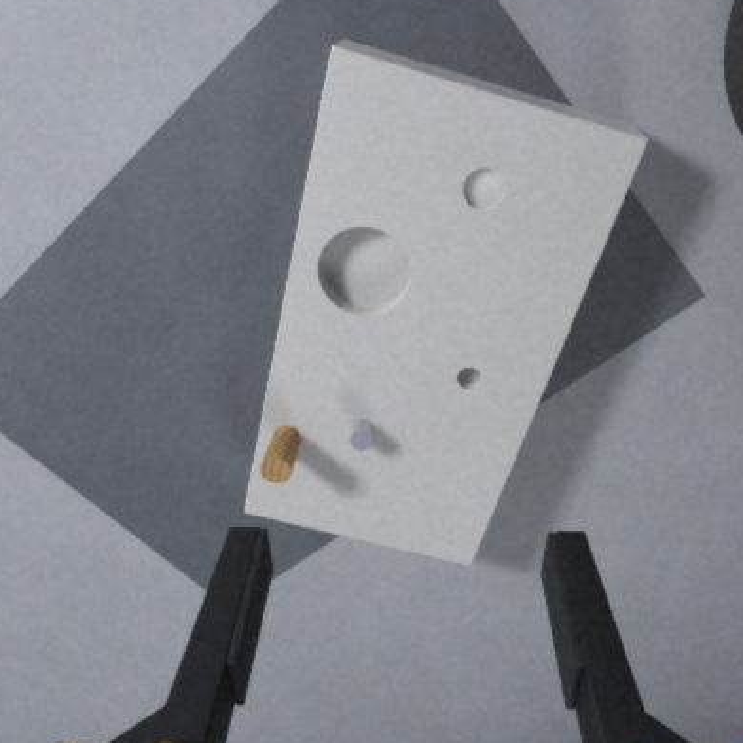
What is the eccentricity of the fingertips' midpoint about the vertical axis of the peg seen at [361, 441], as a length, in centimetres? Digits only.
8

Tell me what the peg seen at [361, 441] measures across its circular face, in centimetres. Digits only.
1

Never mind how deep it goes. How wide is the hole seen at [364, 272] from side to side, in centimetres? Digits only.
4

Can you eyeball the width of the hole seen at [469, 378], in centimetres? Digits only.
1

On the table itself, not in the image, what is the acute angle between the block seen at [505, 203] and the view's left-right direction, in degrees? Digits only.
77

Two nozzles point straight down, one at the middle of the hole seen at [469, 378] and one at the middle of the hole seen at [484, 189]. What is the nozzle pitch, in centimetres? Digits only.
8

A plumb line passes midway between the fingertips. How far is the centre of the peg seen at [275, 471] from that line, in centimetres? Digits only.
10

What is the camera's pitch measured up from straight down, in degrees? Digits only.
29

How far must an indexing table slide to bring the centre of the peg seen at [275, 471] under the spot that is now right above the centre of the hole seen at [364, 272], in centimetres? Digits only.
9

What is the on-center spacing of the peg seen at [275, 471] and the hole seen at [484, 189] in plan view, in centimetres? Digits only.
14

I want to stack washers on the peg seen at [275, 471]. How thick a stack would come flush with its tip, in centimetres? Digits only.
3

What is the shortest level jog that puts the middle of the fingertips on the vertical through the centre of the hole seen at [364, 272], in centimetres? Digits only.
3

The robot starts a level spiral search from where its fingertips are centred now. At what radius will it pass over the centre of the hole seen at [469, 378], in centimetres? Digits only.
5

